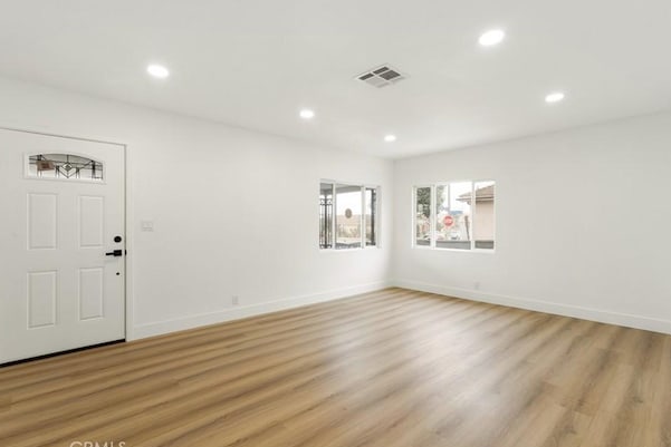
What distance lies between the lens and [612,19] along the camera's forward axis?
229 centimetres

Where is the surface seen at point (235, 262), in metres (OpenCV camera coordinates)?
(-1.46, 0.56, 4.73)

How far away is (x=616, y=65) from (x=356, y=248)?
464 centimetres

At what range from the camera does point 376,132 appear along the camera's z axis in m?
5.05

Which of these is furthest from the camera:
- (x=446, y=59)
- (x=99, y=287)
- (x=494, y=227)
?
(x=494, y=227)

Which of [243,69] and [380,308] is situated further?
[380,308]

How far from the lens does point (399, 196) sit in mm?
7177

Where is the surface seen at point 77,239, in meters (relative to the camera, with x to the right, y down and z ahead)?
(-2.82, 0.17, 3.54)

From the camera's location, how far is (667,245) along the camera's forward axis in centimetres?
423

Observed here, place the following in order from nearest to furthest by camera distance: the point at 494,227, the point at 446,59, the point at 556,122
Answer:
1. the point at 446,59
2. the point at 556,122
3. the point at 494,227

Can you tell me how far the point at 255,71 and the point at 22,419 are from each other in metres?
3.26

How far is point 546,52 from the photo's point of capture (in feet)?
9.00

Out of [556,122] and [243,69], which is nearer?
[243,69]

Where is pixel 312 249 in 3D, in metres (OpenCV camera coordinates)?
(-0.41, 0.45, 5.73)

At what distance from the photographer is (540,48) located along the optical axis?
8.75 ft

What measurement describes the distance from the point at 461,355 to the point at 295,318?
233cm

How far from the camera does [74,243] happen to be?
138 inches

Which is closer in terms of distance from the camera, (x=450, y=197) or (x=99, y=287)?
(x=99, y=287)

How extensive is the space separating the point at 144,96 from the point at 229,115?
991mm

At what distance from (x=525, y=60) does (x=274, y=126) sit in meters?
3.19

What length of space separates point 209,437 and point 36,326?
100 inches

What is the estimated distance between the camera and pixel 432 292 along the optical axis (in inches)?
258

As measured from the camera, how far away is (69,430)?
2157 millimetres
